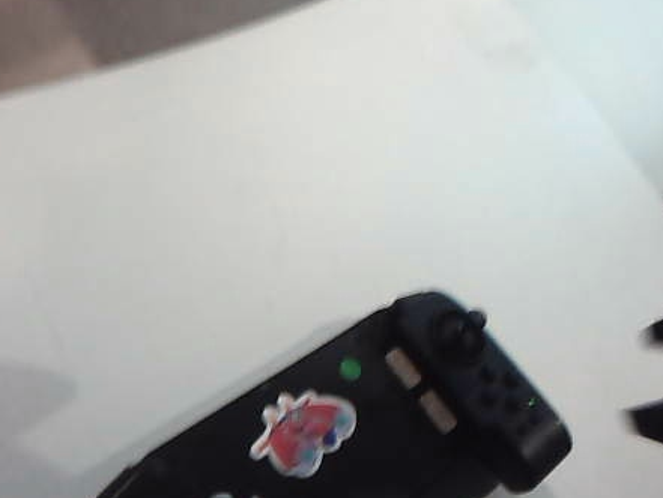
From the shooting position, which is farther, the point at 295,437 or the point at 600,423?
the point at 600,423

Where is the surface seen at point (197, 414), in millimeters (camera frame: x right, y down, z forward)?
(-61, 76, 309)

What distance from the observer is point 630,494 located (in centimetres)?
39.0

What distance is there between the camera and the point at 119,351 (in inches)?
12.13

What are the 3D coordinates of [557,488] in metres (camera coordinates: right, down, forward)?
(0.120, 0.128, 0.372)

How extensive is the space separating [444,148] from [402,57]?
0.244 ft

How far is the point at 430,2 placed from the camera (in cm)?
52.1

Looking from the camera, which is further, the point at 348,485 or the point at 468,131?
the point at 468,131

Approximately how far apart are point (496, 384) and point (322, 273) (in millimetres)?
107

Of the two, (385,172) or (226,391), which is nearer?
(226,391)

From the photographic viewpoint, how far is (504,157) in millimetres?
476

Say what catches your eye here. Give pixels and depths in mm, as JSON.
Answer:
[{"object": "remote control", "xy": [334, 471], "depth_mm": 290}]

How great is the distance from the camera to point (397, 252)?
40.0 cm

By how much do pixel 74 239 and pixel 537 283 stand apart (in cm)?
27.7

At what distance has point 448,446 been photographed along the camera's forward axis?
319 millimetres

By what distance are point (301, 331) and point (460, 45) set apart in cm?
27.4

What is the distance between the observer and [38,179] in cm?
32.8

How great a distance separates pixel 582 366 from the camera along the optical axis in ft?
1.374
